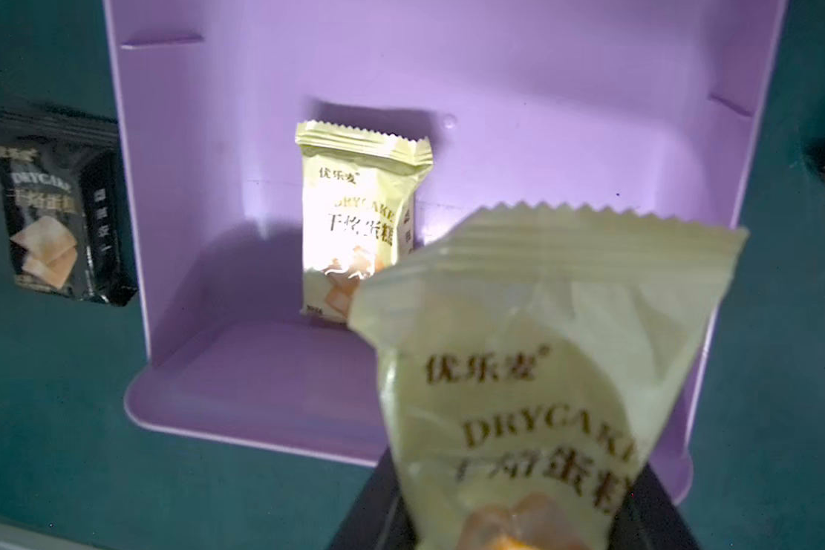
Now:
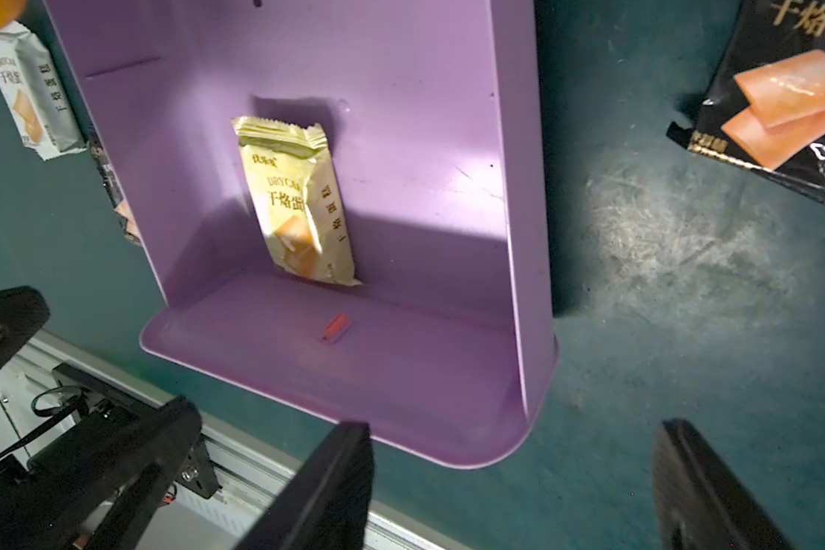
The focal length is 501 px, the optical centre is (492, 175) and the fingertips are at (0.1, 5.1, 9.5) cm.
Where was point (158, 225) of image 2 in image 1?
[161, 248]
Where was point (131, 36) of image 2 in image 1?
[175, 6]
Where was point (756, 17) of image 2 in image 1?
out of view
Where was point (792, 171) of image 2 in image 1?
out of view
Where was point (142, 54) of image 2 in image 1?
[185, 30]
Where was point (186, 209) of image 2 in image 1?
[190, 234]
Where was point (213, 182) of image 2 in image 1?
[223, 203]
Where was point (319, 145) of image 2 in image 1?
[423, 161]
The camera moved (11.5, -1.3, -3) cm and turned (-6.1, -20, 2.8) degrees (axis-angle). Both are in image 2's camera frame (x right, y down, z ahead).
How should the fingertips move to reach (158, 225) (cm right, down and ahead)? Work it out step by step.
In image 1: (161, 248)
Lens distortion: small
With the camera's turn undone = (161, 248) rotated by (6.1, 20, -2.8) degrees = (376, 197)
Disparity in x = 376 - 158 = 218 px
Pixels from centre = 376 - 492 = -116 px
Depth = (focal length × move right - pixels from centre × move ahead) / disparity = (501 × 11.5 - (-116) × (-3)) / 218 = (5761.5 - 348) / 218 = 5413.5 / 218 = 24.8 cm
Right of the camera ≈ -16.6 cm
Down from the camera ≈ 2.3 cm
From the fingertips = (right, down, depth) - fingertips = (-16.6, 2.3, 24.8) - (0.1, 5.1, 9.5) = (-16.7, -2.8, 15.3) cm
Would closing now pinch that exact spot? no
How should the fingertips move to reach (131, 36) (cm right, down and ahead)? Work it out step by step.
In image 1: (175, 6)
Lens distortion: small
With the camera's turn undone = (175, 6) rotated by (6.1, 20, -2.8) degrees = (368, -17)
Disparity in x = 368 - 131 = 237 px
Pixels from centre = 368 - 492 = -124 px
Depth = (focal length × move right - pixels from centre × move ahead) / disparity = (501 × 11.5 - (-124) × (-3)) / 237 = (5761.5 - 372) / 237 = 5389.5 / 237 = 22.7 cm
Right of the camera ≈ -16.4 cm
Down from the camera ≈ -5.9 cm
From the fingertips = (right, down, depth) - fingertips = (-16.4, -5.9, 22.7) - (0.1, 5.1, 9.5) = (-16.5, -11.0, 13.2) cm
Would closing now pinch that exact spot? no
